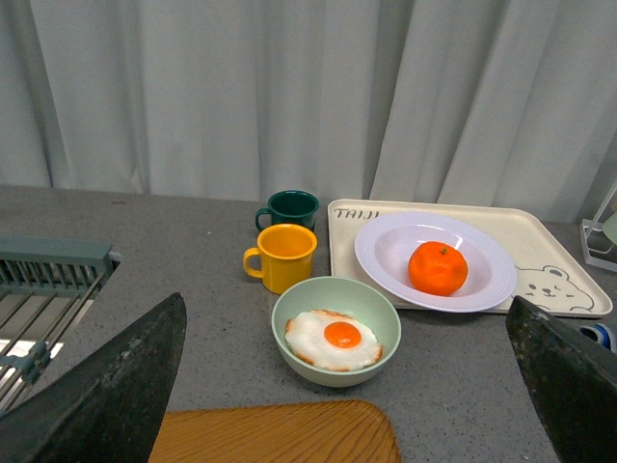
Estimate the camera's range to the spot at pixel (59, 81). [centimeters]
60.6 cm.

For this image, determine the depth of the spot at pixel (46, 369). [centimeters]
40.5 cm.

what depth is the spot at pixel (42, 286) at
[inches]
23.3 in.

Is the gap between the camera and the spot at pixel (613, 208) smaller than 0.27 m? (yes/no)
No.

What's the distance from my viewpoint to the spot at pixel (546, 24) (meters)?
0.537 m.

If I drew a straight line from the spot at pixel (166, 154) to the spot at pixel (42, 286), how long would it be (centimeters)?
29.0 cm.

